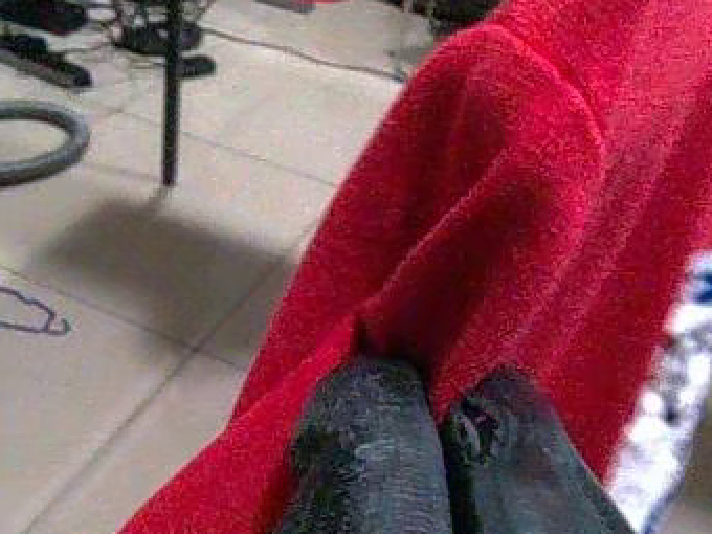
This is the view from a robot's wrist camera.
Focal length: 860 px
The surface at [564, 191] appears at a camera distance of 7.7 centimetres.
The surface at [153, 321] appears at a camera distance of 126.0 centimetres.
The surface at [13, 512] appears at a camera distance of 97.5 centimetres.
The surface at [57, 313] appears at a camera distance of 124.7 centimetres.
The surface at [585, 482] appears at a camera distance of 7.0 centimetres.
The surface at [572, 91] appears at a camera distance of 7.8 centimetres.
